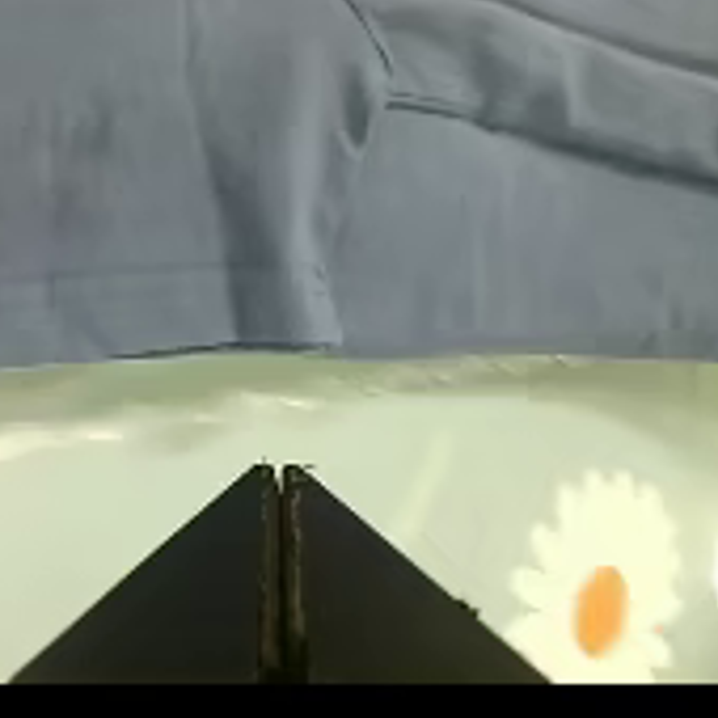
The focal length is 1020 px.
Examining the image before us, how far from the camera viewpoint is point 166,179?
0.290 metres

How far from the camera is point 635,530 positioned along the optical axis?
448 millimetres

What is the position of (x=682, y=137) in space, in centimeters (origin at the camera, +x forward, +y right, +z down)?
(46.7, 14.6, -10.0)

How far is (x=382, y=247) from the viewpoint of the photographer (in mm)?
347

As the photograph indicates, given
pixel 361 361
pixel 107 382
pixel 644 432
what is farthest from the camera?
pixel 644 432

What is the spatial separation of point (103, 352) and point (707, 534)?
32.3cm

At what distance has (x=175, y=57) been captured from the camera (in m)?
0.290

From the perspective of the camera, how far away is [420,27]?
0.355 m

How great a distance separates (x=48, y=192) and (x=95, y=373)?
0.051 meters

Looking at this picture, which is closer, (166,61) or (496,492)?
(166,61)

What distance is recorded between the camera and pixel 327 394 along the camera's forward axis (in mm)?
332

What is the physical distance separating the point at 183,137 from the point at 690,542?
312 millimetres

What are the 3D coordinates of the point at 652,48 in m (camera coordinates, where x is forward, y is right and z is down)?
(0.452, 0.128, -0.136)

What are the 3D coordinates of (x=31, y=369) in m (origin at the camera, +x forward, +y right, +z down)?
(0.265, -0.087, 0.003)

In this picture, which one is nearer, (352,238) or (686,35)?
(352,238)

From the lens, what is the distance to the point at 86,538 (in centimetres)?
27.6

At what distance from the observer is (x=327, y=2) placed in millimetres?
326

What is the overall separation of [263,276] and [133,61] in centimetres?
7.5

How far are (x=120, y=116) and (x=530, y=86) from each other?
181mm

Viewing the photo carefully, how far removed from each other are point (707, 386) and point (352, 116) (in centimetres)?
24.0

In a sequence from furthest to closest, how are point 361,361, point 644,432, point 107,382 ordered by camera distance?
point 644,432
point 361,361
point 107,382

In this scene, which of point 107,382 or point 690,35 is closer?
point 107,382

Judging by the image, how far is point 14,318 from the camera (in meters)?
0.261
